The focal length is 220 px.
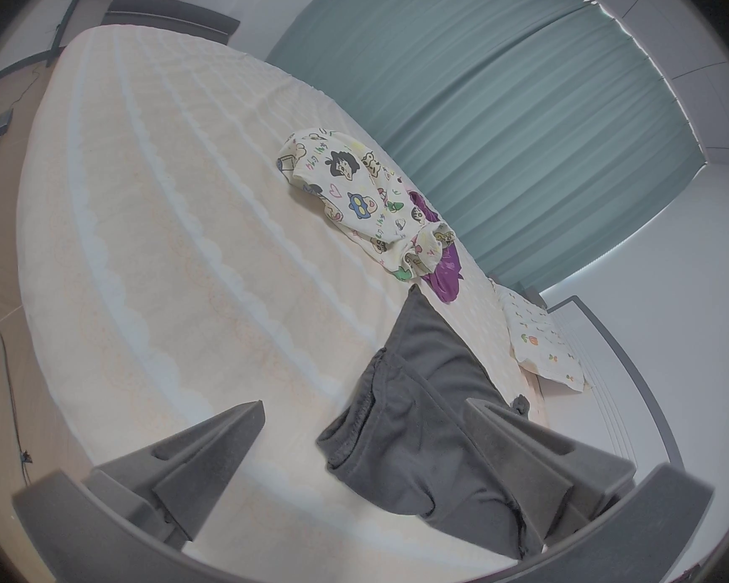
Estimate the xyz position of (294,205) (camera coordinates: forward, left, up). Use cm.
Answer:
(25.5, 8.7, 10.7)

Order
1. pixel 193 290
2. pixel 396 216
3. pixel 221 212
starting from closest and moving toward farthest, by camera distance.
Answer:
pixel 193 290 < pixel 221 212 < pixel 396 216

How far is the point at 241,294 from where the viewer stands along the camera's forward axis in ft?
0.492

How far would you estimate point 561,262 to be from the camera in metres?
1.304

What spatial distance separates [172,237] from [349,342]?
0.174 meters

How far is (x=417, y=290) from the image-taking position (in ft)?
1.112

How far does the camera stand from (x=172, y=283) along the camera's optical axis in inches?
4.47

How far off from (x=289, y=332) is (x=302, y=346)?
15mm

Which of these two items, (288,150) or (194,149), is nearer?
(194,149)

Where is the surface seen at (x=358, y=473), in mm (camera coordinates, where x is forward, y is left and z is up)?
(127, 4, -130)

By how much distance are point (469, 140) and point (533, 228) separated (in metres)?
0.764

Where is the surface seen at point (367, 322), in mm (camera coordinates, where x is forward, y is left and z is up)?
(237, -3, -34)

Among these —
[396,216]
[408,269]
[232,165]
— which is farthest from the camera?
[396,216]

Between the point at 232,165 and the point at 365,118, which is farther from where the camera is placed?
the point at 365,118

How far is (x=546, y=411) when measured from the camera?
2.216 feet

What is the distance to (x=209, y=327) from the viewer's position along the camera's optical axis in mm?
121

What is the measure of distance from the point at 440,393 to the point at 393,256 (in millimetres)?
210

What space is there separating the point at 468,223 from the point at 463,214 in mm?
73

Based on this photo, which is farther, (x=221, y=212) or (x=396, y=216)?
(x=396, y=216)

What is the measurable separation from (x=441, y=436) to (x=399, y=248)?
271 millimetres

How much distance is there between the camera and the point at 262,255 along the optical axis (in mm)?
183

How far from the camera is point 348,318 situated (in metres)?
0.220

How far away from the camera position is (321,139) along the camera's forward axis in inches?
11.16
